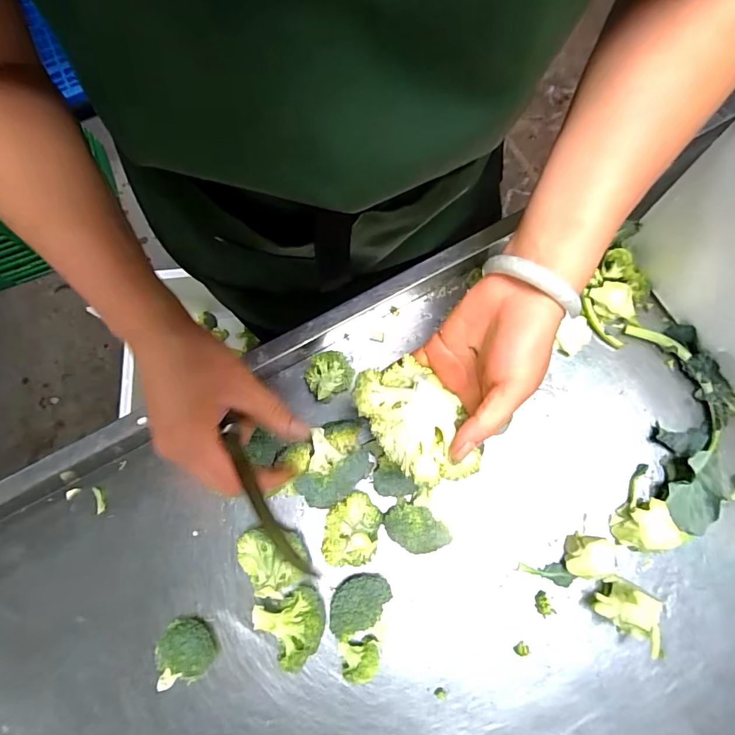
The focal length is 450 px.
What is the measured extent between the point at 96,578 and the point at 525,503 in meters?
0.425

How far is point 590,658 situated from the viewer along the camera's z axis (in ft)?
1.329

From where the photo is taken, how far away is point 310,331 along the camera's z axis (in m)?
0.463

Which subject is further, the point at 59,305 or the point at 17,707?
the point at 59,305

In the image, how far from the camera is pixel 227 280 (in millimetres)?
484

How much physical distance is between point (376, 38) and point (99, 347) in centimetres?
136.6

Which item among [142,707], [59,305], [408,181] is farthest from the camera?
[59,305]

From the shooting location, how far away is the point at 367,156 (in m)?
0.230

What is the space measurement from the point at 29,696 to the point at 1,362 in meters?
1.222

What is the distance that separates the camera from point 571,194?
0.286 meters

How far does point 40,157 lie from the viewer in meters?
0.283

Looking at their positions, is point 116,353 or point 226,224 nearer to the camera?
point 226,224

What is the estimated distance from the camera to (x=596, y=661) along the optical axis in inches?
15.92

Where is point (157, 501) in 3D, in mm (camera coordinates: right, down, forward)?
(-210, 134, 448)

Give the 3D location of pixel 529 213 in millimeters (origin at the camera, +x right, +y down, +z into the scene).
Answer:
(110, -105, 305)

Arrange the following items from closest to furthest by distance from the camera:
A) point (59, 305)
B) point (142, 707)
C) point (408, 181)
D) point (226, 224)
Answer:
point (408, 181)
point (226, 224)
point (142, 707)
point (59, 305)

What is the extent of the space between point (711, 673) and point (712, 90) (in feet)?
1.535

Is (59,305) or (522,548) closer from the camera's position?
(522,548)

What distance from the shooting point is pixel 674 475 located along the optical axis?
440 millimetres

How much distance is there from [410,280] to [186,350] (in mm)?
265

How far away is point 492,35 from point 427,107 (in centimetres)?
3.9

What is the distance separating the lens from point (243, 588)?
16.83 inches

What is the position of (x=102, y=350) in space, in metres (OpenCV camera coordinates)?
(-0.773, -0.049, 1.310)
